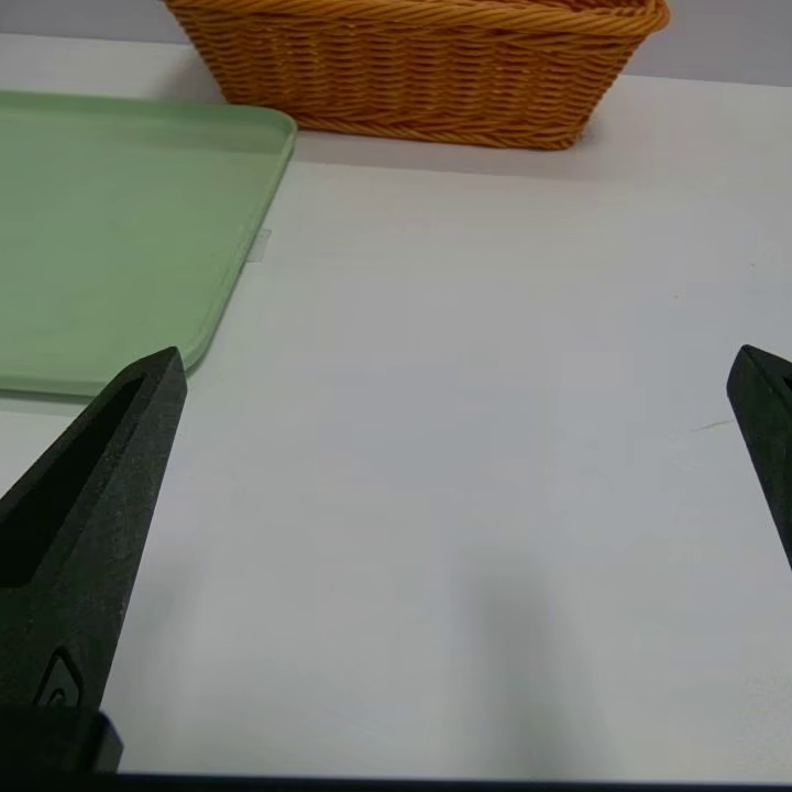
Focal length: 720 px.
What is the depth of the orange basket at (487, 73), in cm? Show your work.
Physical size ≈ 23.6 cm
Opposite edges: (213, 74), (616, 74)
Size in pixels = 616 - 213 = 403 px
Distance = focal length × physical size / size in pixels = 720 × 23.6 / 403 = 42.2 cm
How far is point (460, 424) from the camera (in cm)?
26.3
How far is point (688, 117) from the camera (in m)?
0.499
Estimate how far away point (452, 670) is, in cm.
19.4
